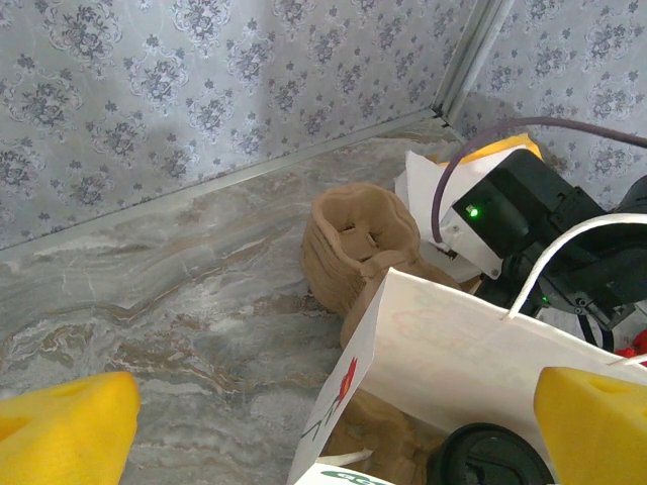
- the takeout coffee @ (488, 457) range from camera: 29 centimetres
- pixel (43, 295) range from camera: 45 centimetres
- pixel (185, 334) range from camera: 45 centimetres
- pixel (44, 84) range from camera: 39 centimetres
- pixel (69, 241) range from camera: 50 centimetres
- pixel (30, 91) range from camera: 38 centimetres
